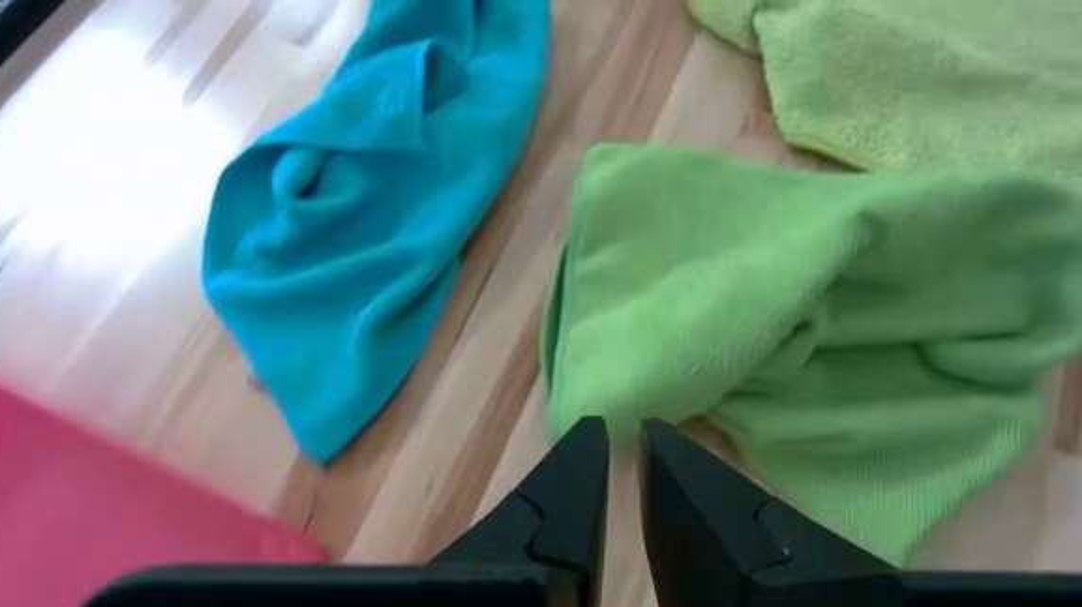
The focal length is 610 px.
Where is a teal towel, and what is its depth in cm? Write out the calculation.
Pixel: (357, 225)
Edges: (252, 142), (463, 247)
Size in pixels = sqrt((463 - 252)**2 + (247 - 142)**2) = 236 px
Actual size ~ 12.1 cm
Depth = focal length * actual size / size in pixels = 610 * 12.1 / 236 = 31.3 cm
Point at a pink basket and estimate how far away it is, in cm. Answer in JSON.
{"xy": [66, 525], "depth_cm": 27.3}
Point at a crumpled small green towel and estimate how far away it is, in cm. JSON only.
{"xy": [826, 328], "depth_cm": 24.6}
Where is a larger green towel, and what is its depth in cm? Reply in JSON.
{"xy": [947, 75], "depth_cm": 33.5}
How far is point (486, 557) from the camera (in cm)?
6.0
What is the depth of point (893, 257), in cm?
23.7
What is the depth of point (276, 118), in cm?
35.5
